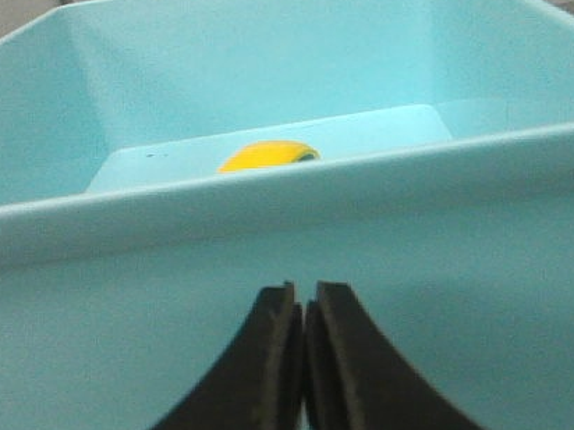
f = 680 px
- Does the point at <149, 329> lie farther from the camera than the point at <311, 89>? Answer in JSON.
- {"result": false}
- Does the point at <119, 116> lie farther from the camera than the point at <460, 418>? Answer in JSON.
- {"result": true}
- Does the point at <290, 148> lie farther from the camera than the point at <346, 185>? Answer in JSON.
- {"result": true}
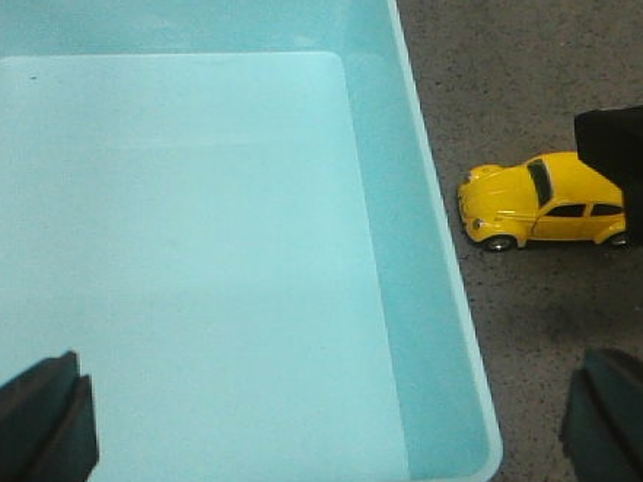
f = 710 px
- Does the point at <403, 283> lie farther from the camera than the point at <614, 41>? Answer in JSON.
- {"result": false}
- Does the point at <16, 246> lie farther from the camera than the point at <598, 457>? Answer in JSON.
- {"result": true}
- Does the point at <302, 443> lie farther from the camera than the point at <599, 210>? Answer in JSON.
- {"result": false}
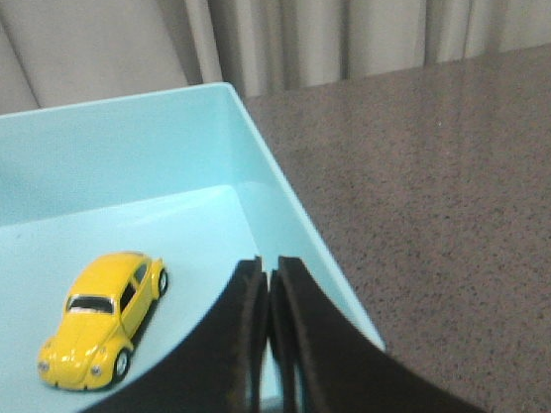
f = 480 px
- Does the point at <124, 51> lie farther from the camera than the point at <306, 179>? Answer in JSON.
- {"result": true}
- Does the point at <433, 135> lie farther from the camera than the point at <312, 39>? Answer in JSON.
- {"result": false}
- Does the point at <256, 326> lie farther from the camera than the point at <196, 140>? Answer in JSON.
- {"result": false}
